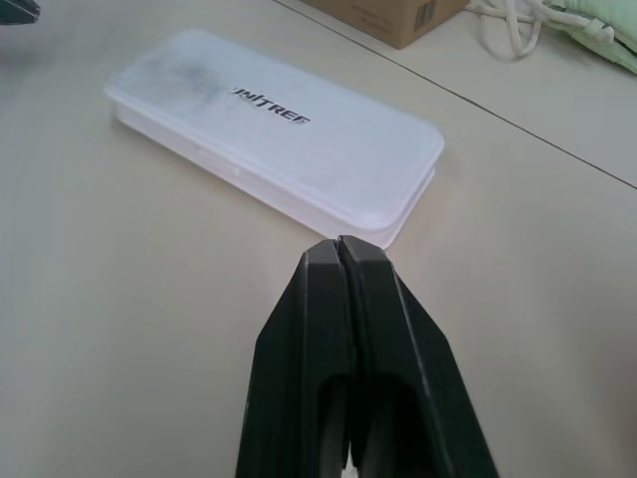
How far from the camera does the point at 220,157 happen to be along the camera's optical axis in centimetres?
20.1

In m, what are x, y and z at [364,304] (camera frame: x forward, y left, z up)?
(0.064, -0.008, -0.011)

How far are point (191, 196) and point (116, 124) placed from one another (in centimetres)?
8.4

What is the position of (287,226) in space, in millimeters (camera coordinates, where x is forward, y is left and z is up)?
(203, 14, 6)

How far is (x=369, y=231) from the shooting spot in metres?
0.17

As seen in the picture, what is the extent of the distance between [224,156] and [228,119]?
0.02 meters

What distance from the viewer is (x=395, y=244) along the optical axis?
200 millimetres

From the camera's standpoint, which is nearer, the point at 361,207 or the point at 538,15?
the point at 361,207

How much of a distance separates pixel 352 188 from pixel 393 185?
0.02 m

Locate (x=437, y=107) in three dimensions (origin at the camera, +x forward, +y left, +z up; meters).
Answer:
(0.273, -0.087, 0.092)

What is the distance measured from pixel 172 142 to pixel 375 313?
0.624 ft

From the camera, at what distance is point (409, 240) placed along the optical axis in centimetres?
20.2

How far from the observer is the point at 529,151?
0.25 metres

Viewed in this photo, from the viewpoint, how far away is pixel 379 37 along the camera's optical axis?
30.1 centimetres

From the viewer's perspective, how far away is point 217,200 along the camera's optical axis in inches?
8.42

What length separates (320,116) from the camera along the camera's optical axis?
0.693ft

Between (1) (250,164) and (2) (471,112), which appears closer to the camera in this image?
(1) (250,164)

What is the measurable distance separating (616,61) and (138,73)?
32.6 centimetres

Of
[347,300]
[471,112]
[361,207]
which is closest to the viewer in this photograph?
[347,300]

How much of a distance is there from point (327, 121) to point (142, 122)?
107 millimetres

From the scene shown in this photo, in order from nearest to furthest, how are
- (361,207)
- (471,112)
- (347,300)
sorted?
(347,300), (361,207), (471,112)

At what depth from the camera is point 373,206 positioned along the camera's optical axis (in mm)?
176

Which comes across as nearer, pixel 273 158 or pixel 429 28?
pixel 273 158
